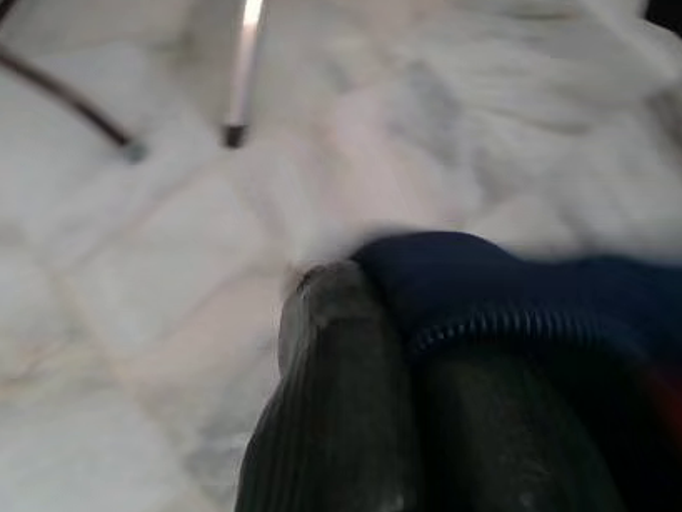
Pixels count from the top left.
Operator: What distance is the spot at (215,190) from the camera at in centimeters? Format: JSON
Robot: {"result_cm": 84.8}
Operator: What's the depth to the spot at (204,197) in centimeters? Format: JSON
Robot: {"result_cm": 84.3}
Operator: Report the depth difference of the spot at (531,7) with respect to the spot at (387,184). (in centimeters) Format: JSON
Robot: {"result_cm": 14.3}
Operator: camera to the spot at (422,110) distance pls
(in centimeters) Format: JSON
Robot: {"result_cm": 91.9}
